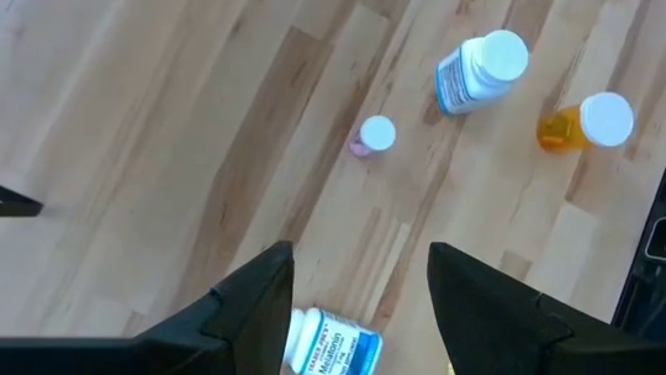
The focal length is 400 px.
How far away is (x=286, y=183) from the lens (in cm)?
34.8

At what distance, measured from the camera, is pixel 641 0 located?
421 millimetres

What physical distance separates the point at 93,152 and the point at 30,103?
6.2cm

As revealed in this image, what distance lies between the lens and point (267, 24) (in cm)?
35.5

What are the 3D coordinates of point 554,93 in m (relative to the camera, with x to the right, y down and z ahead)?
(0.220, -0.094, 0.397)

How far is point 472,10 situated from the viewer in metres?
0.388

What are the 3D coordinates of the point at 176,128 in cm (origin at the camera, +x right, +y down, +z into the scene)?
(-13.2, -4.9, 33.7)

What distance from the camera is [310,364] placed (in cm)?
30.7

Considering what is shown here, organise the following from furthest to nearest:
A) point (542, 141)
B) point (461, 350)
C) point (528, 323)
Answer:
point (542, 141) → point (461, 350) → point (528, 323)

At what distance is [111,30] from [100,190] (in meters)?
0.135

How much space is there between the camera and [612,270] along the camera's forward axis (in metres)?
0.395

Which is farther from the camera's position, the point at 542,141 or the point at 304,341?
the point at 542,141

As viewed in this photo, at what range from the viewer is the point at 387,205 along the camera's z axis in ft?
1.187

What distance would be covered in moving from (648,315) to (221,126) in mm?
446

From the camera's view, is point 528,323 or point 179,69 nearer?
point 528,323

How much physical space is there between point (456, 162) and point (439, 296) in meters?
0.298

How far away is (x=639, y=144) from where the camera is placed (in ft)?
1.341

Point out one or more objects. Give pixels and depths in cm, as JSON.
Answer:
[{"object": "white blue-labelled bottle", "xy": [332, 348], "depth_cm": 30.8}]
